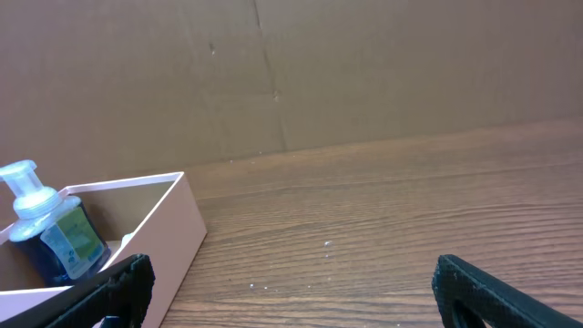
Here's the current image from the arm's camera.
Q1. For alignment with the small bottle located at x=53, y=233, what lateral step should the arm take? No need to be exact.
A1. 28 centimetres left

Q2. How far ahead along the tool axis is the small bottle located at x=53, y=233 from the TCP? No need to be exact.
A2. Approximately 21 centimetres

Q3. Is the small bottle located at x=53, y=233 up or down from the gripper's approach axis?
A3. Down

